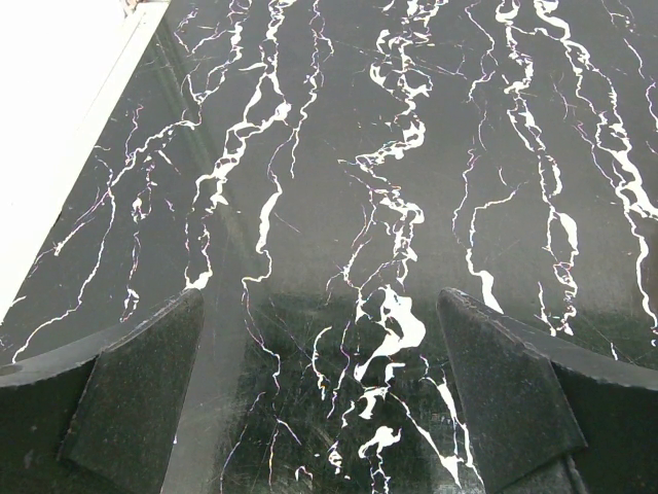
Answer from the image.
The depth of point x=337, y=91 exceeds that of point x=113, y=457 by 9.6 inches.
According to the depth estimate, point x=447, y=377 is 8.4 inches from the camera.
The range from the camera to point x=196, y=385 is 8.5 inches.
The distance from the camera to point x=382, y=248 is 10.0 inches.
